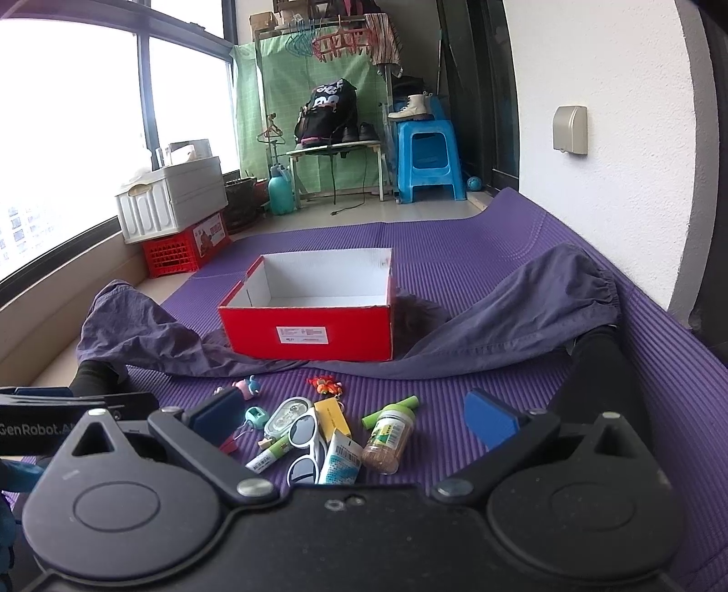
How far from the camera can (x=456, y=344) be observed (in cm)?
49.0

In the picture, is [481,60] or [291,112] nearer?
[481,60]

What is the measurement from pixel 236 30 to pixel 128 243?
1831 mm

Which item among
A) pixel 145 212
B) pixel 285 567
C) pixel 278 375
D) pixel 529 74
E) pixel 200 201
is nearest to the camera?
pixel 285 567

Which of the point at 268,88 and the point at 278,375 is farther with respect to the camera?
the point at 268,88

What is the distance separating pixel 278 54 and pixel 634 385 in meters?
2.248

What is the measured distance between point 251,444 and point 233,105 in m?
2.234

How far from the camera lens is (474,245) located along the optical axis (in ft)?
3.176

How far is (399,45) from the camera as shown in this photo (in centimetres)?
136.2

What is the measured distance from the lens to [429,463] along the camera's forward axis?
36.1 centimetres

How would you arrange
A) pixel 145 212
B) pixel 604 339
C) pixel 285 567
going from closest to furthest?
pixel 285 567 → pixel 604 339 → pixel 145 212

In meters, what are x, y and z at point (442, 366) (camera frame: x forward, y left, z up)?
(0.483, -0.123, -0.083)

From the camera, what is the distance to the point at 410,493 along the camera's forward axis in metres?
0.055

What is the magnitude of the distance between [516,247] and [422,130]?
944mm

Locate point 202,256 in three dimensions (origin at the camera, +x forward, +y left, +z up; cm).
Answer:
(113.4, 56.5, 19.5)

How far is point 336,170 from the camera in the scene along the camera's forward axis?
6.324 feet

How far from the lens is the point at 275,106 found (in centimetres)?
174.9

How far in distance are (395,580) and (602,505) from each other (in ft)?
0.133

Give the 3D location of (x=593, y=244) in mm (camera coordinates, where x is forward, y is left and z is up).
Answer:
(575, -491, 137)

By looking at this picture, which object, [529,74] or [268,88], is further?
[268,88]

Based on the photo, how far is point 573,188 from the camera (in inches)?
24.61

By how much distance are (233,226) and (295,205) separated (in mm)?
400

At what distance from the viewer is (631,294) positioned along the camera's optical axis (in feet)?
1.392
